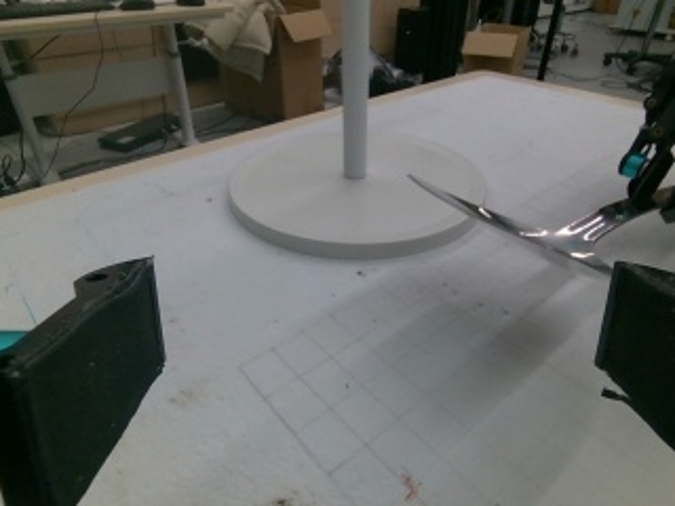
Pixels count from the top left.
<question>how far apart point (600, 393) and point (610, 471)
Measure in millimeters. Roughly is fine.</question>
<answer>38 mm</answer>
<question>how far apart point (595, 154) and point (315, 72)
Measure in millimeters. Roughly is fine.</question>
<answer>2090 mm</answer>
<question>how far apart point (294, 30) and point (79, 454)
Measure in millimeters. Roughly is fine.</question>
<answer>2262 mm</answer>
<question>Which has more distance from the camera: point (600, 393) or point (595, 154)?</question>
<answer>point (595, 154)</answer>
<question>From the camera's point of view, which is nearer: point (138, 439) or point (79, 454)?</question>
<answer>point (79, 454)</answer>
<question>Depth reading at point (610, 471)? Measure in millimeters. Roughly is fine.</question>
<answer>183 mm</answer>
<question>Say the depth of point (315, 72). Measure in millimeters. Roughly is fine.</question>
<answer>2332 mm</answer>
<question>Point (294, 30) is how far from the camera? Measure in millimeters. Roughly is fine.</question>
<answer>2067 mm</answer>
